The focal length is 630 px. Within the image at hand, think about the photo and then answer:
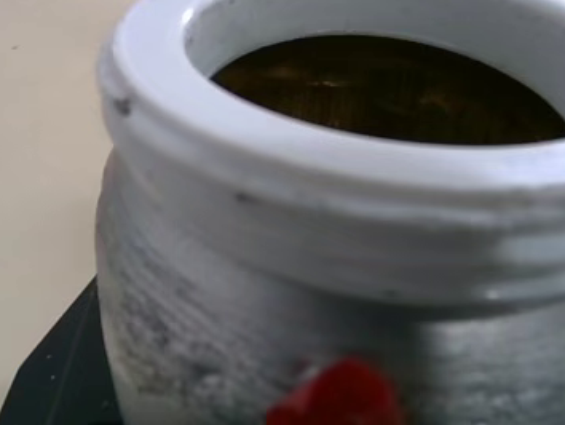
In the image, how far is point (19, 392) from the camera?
0.210 feet

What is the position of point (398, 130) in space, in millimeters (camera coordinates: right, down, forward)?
(14, -10, 76)

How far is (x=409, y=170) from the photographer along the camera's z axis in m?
0.055

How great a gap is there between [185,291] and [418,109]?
0.035 meters

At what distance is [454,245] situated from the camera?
0.056m

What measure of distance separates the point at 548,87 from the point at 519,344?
0.026 metres

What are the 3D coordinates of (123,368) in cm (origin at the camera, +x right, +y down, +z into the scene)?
(-1.6, 1.5, 6.2)

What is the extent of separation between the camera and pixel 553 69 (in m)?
0.064

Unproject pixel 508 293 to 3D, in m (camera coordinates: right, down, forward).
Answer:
(0.021, 0.007, 0.058)

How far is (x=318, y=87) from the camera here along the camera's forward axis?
0.239ft

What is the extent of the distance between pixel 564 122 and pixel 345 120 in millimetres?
24

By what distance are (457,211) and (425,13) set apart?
0.079 feet

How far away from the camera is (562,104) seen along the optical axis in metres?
0.064

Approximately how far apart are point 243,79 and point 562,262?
0.037 meters

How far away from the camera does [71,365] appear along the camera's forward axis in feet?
0.217

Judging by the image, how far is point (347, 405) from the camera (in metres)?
0.060

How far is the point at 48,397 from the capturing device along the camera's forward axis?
6.3 cm

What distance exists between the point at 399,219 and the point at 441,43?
0.025 meters
